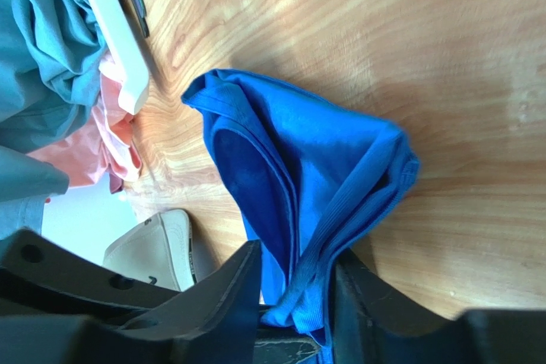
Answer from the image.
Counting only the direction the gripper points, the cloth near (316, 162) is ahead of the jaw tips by 30 millimeters.
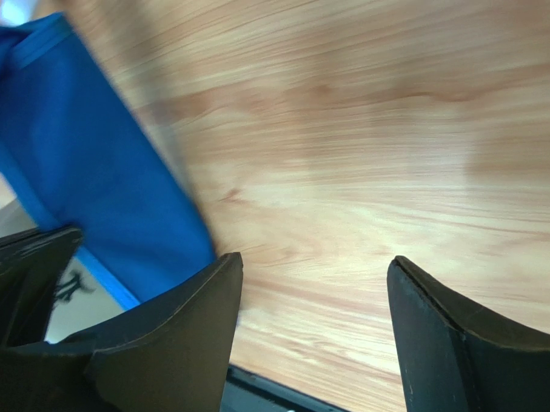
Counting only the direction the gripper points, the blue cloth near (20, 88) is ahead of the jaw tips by 101 millimeters.
